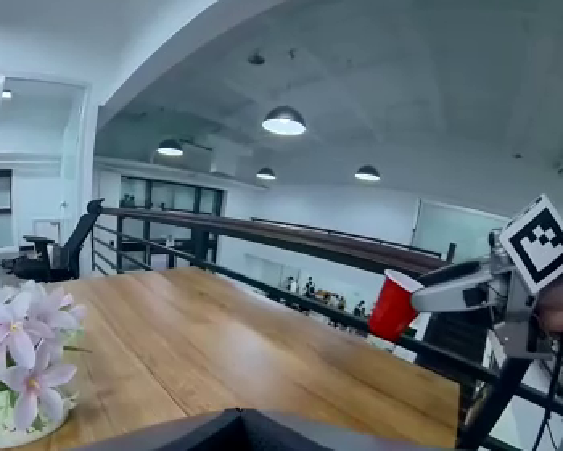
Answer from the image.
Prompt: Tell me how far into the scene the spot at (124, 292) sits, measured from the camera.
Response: Roughly 0.59 m.

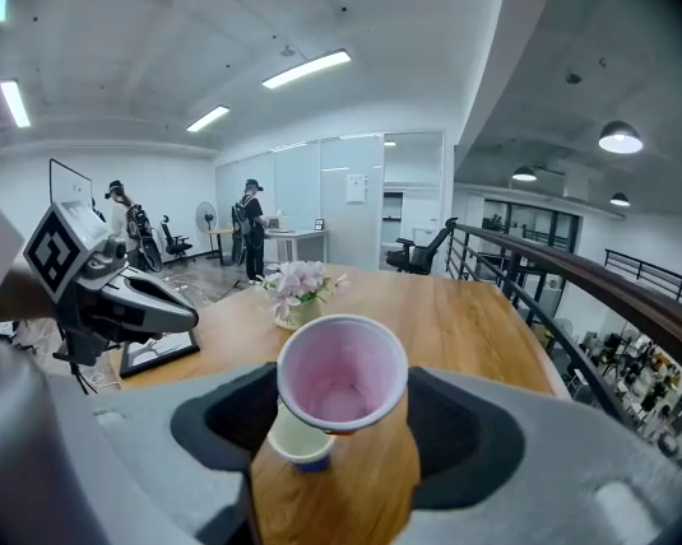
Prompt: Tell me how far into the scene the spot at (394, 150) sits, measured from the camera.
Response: Roughly 3.73 m.

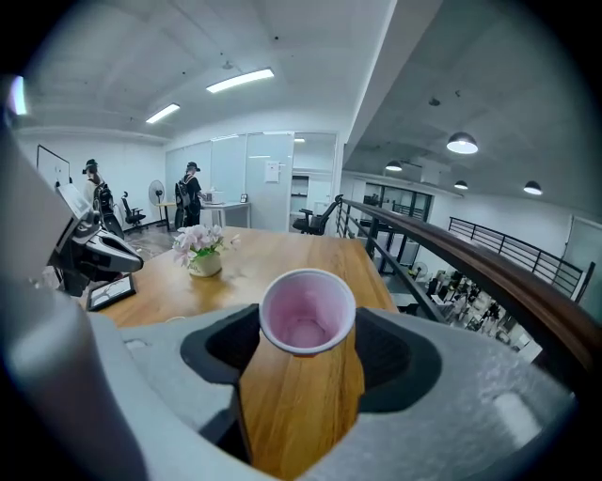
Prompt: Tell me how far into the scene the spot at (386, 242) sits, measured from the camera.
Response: Roughly 5.94 m.

